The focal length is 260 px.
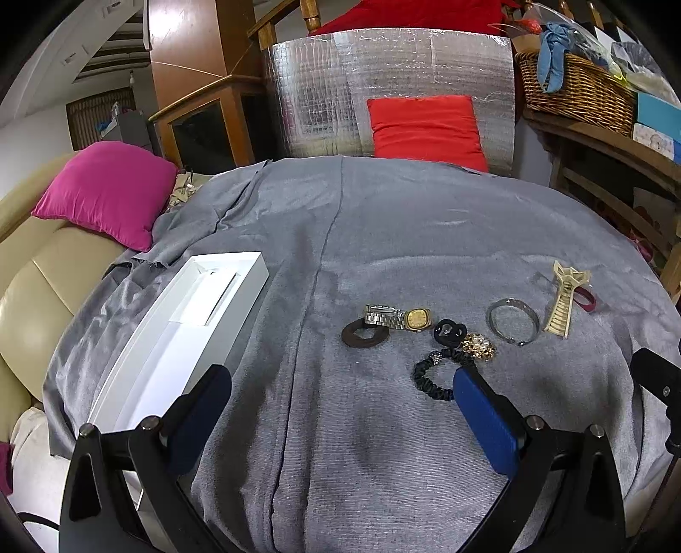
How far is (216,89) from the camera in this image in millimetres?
656

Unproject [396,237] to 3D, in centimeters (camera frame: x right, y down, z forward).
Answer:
(9.3, -8.8, 41.0)

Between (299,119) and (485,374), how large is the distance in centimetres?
112.1

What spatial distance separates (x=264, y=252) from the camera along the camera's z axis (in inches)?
16.61

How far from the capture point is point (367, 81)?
2.517ft

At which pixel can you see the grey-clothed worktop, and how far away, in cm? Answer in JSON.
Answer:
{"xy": [383, 238], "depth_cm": 41.2}

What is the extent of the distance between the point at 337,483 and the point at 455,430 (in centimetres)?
10.1

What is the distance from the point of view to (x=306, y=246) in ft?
1.381

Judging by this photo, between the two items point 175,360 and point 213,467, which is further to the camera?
point 175,360

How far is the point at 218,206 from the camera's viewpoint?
595mm

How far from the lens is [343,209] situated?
1.800ft

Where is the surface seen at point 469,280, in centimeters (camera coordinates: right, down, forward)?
(16.3, -1.4, 30.1)

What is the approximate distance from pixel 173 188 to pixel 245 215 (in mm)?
290

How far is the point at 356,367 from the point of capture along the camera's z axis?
0.235m

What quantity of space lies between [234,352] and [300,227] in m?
0.289

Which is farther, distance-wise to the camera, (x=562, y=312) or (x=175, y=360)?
(x=175, y=360)

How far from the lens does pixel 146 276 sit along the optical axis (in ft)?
1.481

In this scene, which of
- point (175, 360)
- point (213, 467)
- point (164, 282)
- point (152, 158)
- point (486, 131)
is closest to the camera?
point (213, 467)
